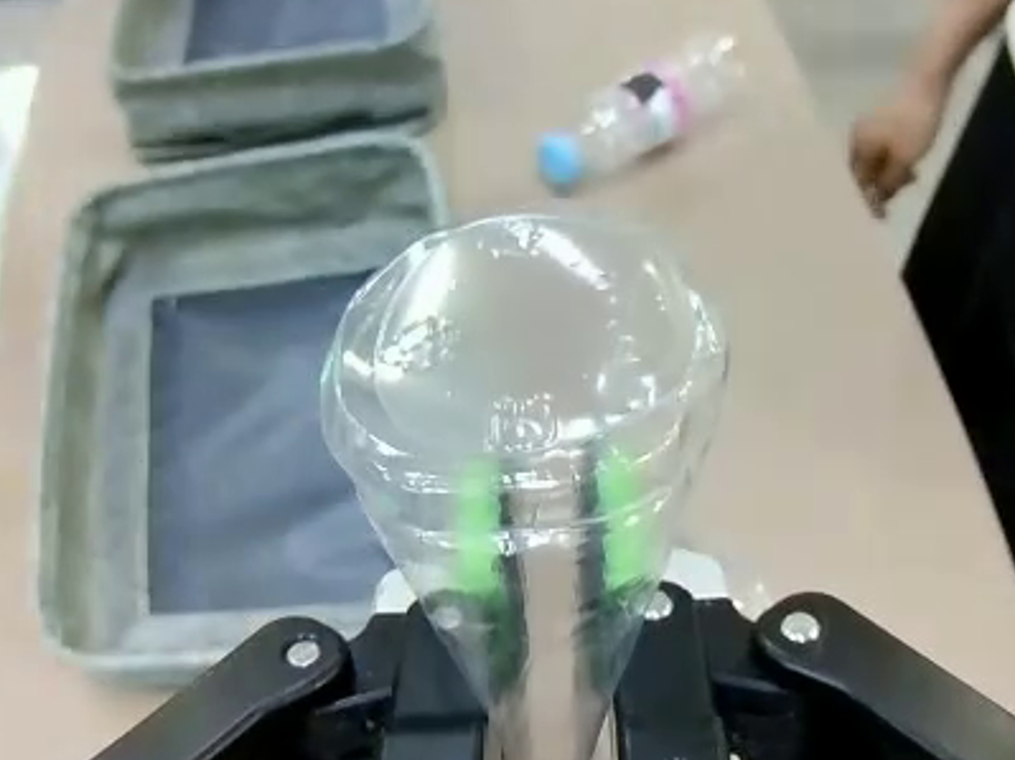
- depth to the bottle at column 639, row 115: 23.4 inches
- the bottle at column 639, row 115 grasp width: 2.0 inches
